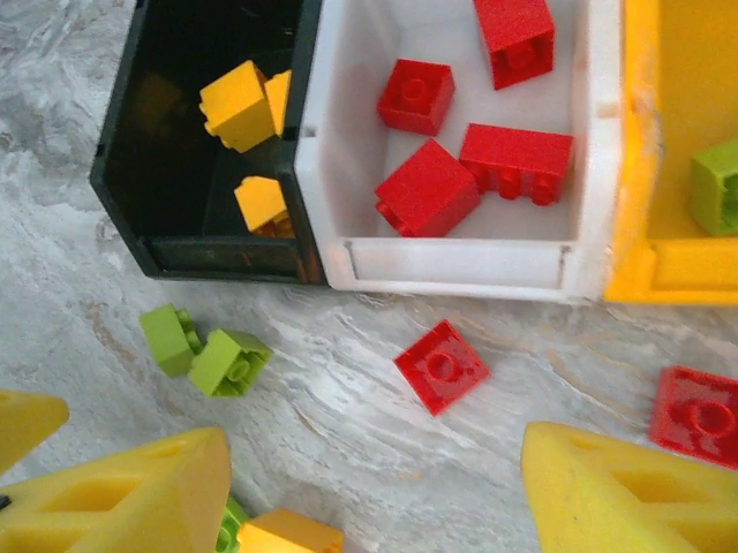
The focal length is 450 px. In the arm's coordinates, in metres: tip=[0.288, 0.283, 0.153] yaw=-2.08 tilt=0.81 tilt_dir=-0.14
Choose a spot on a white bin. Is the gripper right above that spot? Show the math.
White bin: pixel (450, 263)
Going straight down, the gripper lands at: (476, 427)
Gap right in the picture ≈ 0.000 m
Gap up in the picture ≈ 0.069 m
Picture right, in the arm's axes = (cos(yaw), sin(yaw)) = (cos(-2.08), sin(-2.08)) = (-0.487, -0.873)
Picture up, in the arm's axes = (-sin(yaw), cos(yaw)) = (0.873, -0.487)
Move = gap right · picture right + gap up · picture up = 0.000 · (-0.487, -0.873) + 0.069 · (0.873, -0.487) = (0.060, -0.034) m
Goal = tip + move = (0.288, 0.283) + (0.060, -0.034) = (0.348, 0.249) m
Length of the move = √(0.060² + (-0.034)²) = 0.069 m
Lined up (within 0.02 m)? 0.069 ≥ 0.02, so no
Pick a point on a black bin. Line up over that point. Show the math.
Black bin: pixel (115, 173)
Going straight down, the gripper lands at: (476, 427)
Gap right in the picture ≈ -0.162 m
Gap up in the picture ≈ 0.128 m
Picture right, in the arm's axes = (cos(yaw), sin(yaw)) = (cos(-2.08), sin(-2.08)) = (-0.487, -0.873)
Picture up, in the arm's axes = (-sin(yaw), cos(yaw)) = (0.873, -0.487)
Move = gap right · picture right + gap up · picture up = -0.162 · (-0.487, -0.873) + 0.128 · (0.873, -0.487) = (0.191, 0.079) m
Goal = tip + move = (0.288, 0.283) + (0.191, 0.079) = (0.479, 0.362) m
Length of the move = √(0.191² + 0.079²) = 0.207 m
Lined up before the move (within 0.02 m)? 0.207 ≥ 0.02, so no
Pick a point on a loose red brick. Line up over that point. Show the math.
Loose red brick: pixel (441, 366)
Going straight down, the gripper lands at: (476, 427)
Gap right in the picture ≈ -0.011 m
Gap up in the picture ≈ 0.027 m
Picture right, in the arm's axes = (cos(yaw), sin(yaw)) = (cos(-2.08), sin(-2.08)) = (-0.487, -0.873)
Picture up, in the arm's axes = (-sin(yaw), cos(yaw)) = (0.873, -0.487)
Move = gap right · picture right + gap up · picture up = -0.011 · (-0.487, -0.873) + 0.027 · (0.873, -0.487) = (0.029, -0.004) m
Goal = tip + move = (0.288, 0.283) + (0.029, -0.004) = (0.317, 0.279) m
Length of the move = √(0.029² + (-0.004)²) = 0.029 m
Lined up before the move (within 0.02 m)? 0.029 ≥ 0.02, so no
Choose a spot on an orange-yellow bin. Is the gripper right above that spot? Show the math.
Orange-yellow bin: pixel (646, 277)
Going straight down, the gripper lands at: (476, 427)
Gap right in the picture ≈ 0.073 m
Gap up in the picture ≈ 0.053 m
Picture right, in the arm's axes = (cos(yaw), sin(yaw)) = (cos(-2.08), sin(-2.08)) = (-0.487, -0.873)
Picture up, in the arm's axes = (-sin(yaw), cos(yaw)) = (0.873, -0.487)
Move = gap right · picture right + gap up · picture up = 0.073 · (-0.487, -0.873) + 0.053 · (0.873, -0.487) = (0.011, -0.090) m
Goal = tip + move = (0.288, 0.283) + (0.011, -0.090) = (0.299, 0.193) m
Length of the move = √(0.011² + (-0.090)²) = 0.091 m
Lined up (within 0.02 m)? 0.091 ≥ 0.02, so no
